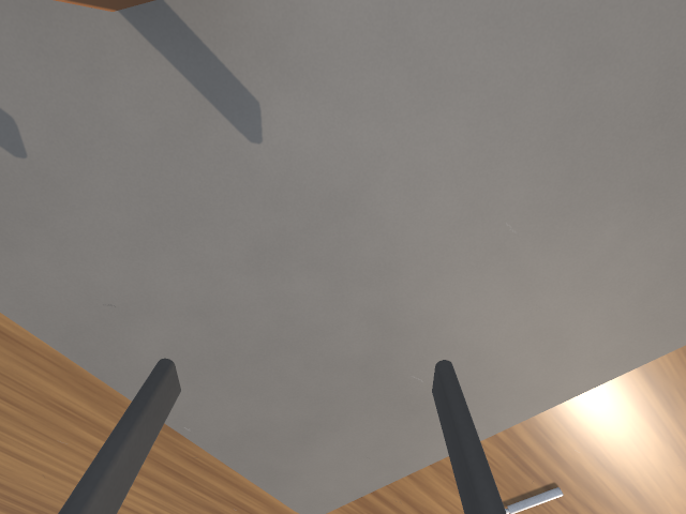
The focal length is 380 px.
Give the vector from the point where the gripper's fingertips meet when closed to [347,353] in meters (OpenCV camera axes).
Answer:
(0.011, 0.008, 0.053)

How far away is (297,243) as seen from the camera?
0.125m

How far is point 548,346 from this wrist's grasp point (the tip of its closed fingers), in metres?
0.104

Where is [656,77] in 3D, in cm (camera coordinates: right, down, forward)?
(8.6, -4.9, 10.5)

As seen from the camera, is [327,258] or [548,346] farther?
[548,346]

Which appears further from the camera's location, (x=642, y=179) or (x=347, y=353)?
(x=347, y=353)

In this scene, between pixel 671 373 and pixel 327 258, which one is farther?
pixel 671 373

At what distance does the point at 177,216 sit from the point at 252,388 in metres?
0.076

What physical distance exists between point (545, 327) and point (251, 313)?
10.9 cm

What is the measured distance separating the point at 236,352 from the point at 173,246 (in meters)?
0.047

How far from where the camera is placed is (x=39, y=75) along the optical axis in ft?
0.327

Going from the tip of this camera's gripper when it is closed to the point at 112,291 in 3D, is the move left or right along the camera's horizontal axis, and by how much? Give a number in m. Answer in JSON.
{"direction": "left", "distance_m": 0.070}

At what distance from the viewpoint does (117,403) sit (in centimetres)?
15.6

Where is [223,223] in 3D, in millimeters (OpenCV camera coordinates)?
(-38, -11, 120)

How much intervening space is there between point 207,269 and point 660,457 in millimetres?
226

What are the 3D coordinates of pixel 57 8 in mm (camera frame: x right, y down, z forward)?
(-69, -60, 93)

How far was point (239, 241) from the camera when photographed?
124 millimetres

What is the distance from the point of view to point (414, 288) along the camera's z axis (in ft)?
0.440

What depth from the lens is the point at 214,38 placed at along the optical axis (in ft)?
0.318

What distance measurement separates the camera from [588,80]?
10.4 centimetres

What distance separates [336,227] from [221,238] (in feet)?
0.121

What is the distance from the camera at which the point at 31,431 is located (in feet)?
0.531

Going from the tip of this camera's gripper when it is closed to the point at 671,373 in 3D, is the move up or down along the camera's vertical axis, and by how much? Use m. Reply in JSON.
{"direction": "down", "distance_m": 0.019}

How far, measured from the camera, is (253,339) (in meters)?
0.143
